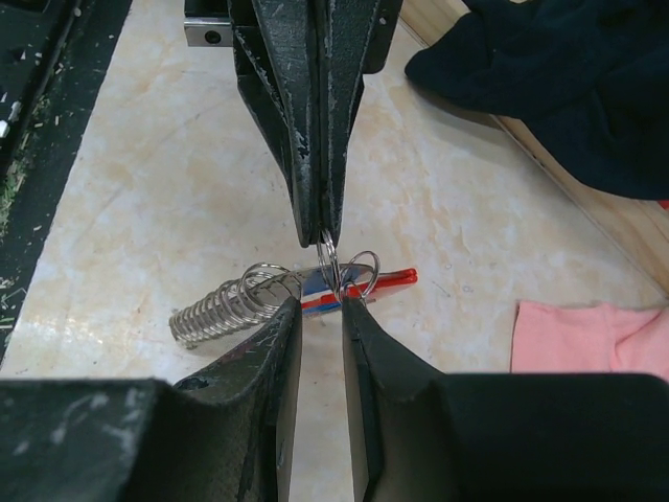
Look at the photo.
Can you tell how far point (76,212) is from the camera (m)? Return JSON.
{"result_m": 0.267}
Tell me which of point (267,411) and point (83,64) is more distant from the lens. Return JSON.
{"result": "point (83,64)"}
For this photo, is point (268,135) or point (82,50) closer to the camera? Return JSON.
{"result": "point (268,135)"}
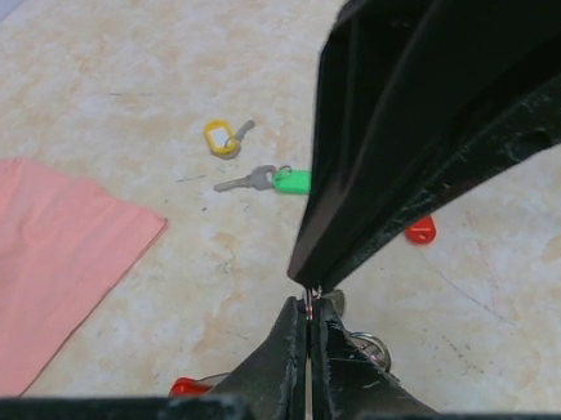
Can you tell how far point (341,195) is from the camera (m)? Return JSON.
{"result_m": 0.137}
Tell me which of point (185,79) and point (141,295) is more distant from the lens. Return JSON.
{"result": "point (185,79)"}
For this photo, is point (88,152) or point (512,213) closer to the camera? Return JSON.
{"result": "point (512,213)"}
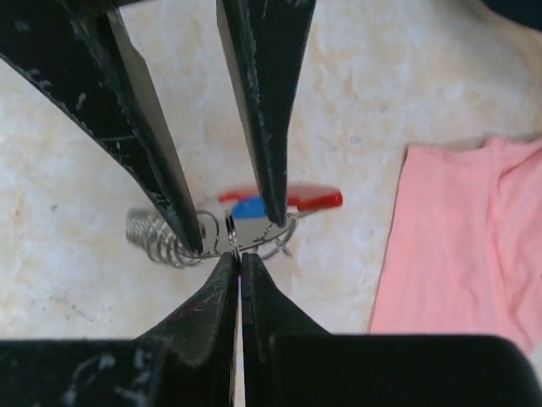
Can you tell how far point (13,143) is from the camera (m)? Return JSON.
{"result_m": 0.257}
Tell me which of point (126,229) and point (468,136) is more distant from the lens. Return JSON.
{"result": "point (468,136)"}
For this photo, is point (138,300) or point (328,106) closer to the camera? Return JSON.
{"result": "point (138,300)"}
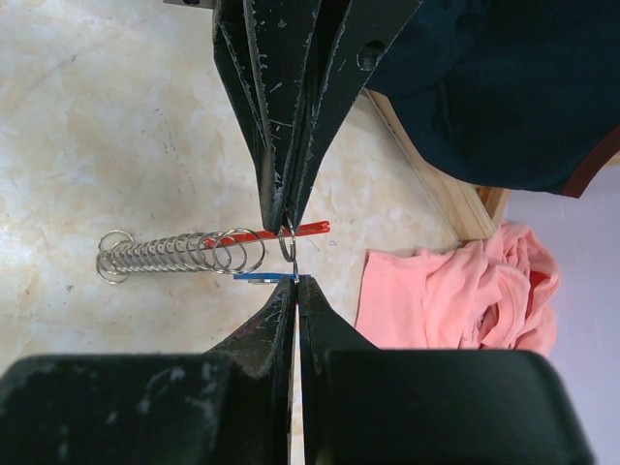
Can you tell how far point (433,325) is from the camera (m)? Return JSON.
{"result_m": 0.461}
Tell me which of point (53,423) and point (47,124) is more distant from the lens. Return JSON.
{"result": "point (47,124)"}
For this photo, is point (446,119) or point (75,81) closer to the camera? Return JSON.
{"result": "point (75,81)"}
